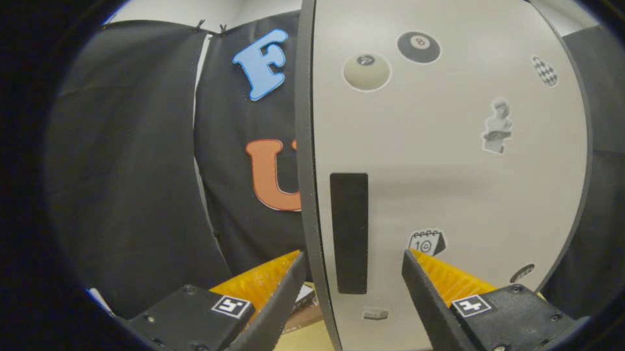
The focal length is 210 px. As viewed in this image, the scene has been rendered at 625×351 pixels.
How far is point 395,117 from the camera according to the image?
17.3 cm

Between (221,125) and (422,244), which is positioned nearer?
(422,244)

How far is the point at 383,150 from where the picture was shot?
181 mm

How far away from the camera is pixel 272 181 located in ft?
2.671

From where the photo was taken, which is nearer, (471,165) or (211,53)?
(471,165)

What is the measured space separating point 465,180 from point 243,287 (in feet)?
0.684

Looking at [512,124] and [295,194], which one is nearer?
[512,124]

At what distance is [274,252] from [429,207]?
805 mm

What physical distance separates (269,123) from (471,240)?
31.01 inches

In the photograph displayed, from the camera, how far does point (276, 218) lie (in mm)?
822

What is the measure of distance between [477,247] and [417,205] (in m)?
0.102

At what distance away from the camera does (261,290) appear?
9.7 centimetres

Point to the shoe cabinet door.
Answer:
(446,163)

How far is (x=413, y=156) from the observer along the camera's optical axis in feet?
0.569

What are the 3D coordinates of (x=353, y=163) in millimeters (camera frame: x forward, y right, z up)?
(192, 38, 12)

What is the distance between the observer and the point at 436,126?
0.532 ft

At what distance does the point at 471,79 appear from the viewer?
5.52 inches

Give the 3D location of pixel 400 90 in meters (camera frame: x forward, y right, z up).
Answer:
(0.167, 0.079, 0.092)
